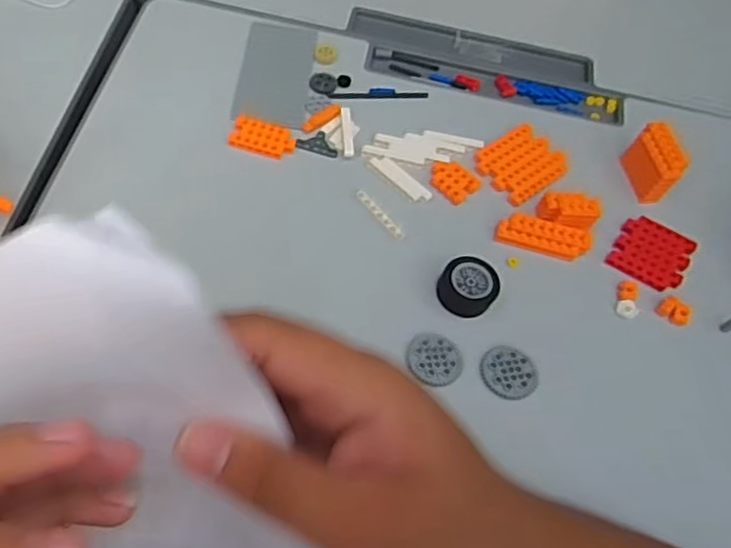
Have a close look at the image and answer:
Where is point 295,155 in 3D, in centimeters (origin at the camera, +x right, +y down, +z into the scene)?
(-6.3, -10.1, 55.6)

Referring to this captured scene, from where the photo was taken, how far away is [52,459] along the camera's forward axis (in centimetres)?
14.8

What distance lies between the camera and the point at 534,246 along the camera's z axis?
0.554m

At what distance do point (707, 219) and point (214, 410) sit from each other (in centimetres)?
56.2

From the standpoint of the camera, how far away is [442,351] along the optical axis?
48.5cm

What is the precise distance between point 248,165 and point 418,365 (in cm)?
21.9

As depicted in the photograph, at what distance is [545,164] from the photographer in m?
0.596

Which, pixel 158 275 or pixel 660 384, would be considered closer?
pixel 158 275

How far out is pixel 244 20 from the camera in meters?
0.635

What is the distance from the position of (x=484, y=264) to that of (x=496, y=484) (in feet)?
0.971

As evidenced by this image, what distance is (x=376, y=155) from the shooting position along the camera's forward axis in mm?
572

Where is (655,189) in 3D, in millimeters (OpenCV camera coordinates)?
(234, -69, 593)

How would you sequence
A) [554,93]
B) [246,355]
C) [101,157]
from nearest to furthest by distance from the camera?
1. [246,355]
2. [101,157]
3. [554,93]

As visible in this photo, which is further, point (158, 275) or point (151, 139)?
point (151, 139)

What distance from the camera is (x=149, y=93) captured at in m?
0.566

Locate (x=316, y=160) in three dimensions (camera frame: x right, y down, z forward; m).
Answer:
(-0.046, -0.096, 0.555)

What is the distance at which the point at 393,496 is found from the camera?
19.2 cm

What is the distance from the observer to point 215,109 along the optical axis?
56.6 cm

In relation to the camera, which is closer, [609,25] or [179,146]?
[179,146]

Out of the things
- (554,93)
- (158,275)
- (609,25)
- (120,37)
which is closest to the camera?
(158,275)

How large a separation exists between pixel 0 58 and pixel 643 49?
865mm

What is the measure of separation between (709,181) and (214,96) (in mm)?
440

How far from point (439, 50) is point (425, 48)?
0.013 meters
